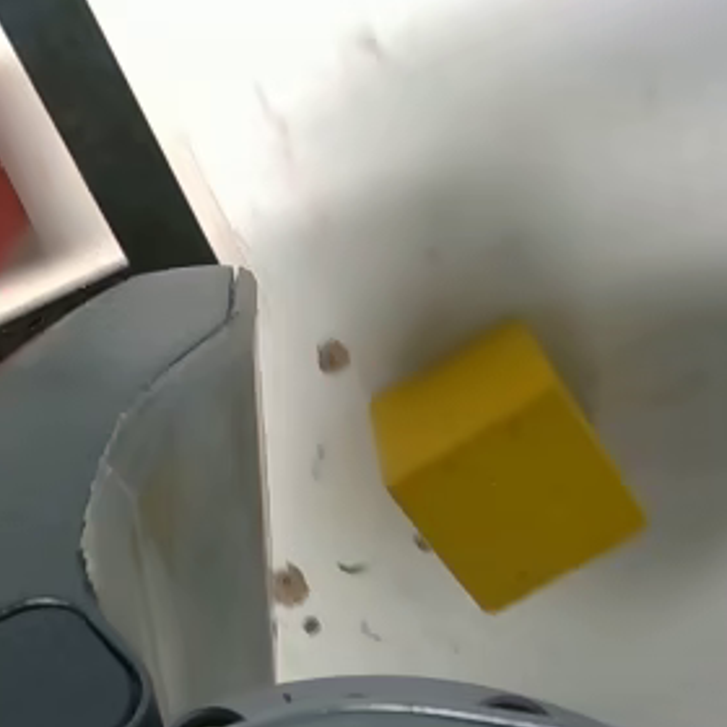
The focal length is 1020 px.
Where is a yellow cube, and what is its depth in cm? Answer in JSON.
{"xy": [497, 468], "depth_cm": 20.1}
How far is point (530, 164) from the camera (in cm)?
21.7
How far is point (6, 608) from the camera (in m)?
0.074
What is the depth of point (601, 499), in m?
0.203
